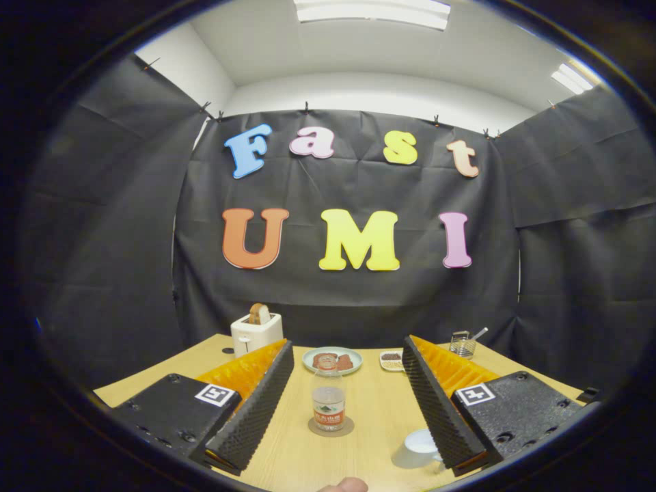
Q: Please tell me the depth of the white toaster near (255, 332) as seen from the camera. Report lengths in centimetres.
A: approx. 58.1 centimetres
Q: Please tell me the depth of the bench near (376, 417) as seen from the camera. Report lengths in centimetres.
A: approx. 34.8 centimetres
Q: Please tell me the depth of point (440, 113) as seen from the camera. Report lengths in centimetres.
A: approx. 110.9 centimetres
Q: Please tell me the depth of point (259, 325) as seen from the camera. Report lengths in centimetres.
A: approx. 63.3 centimetres
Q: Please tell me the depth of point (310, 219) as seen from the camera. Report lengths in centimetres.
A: approx. 97.8 centimetres
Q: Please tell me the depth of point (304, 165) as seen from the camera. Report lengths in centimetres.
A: approx. 103.0 centimetres
